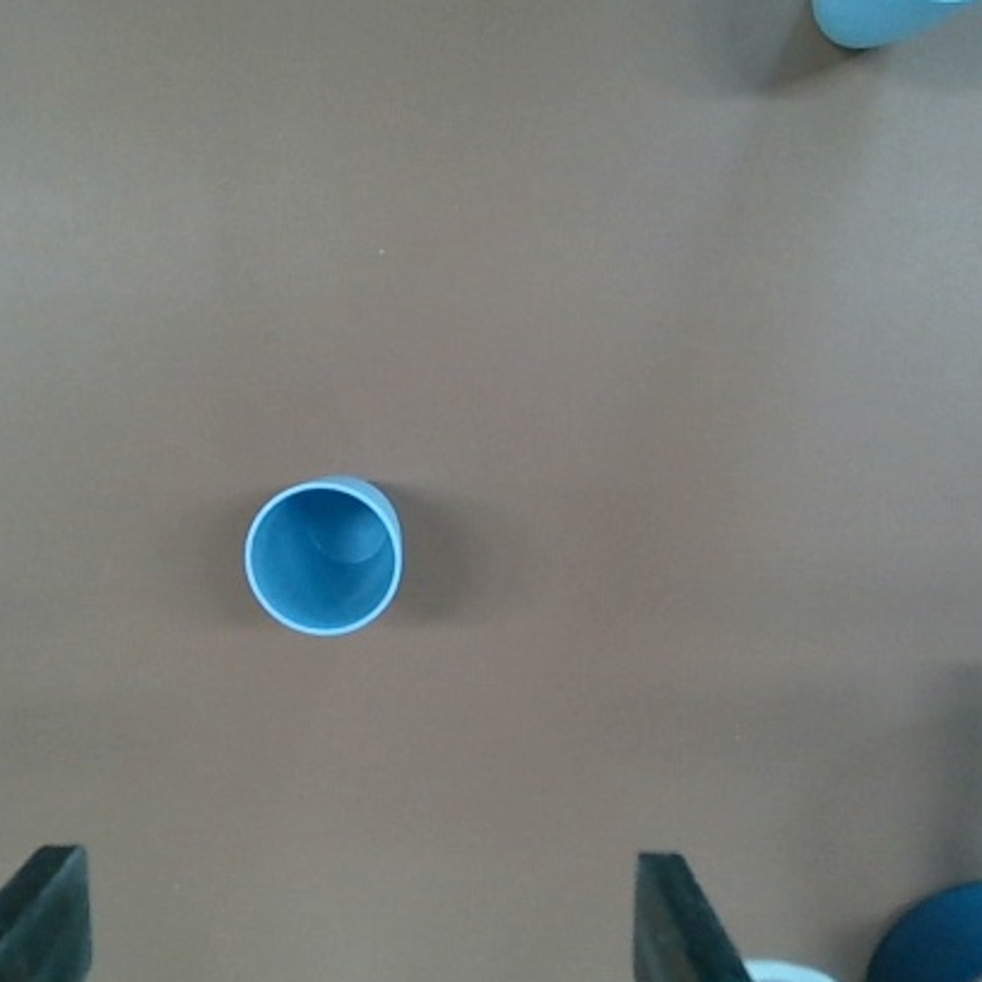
I need to move sideways to line up with the light blue cup at (326, 542), and the move is 5.0 centimeters left.
Depth-wise, along the approach, the light blue cup at (326, 542) lies in front of the fingers by 41.3 centimeters.
